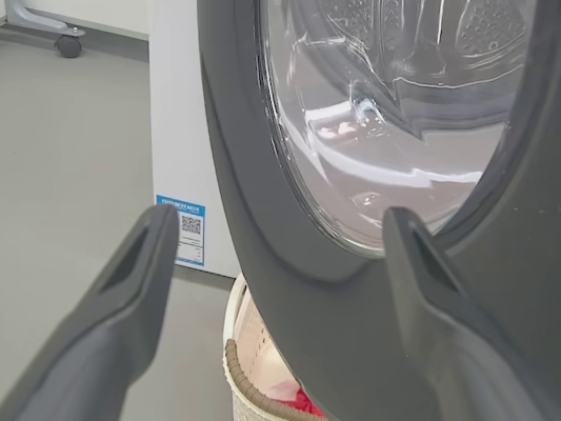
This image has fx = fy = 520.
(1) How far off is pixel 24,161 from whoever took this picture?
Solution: 88.8 centimetres
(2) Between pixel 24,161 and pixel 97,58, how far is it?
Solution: 44.6 centimetres
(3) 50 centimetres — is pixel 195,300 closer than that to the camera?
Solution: Nope
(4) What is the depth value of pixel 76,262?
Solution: 73.1 centimetres
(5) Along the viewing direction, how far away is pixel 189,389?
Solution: 60.0 centimetres
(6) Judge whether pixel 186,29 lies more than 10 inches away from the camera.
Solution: Yep
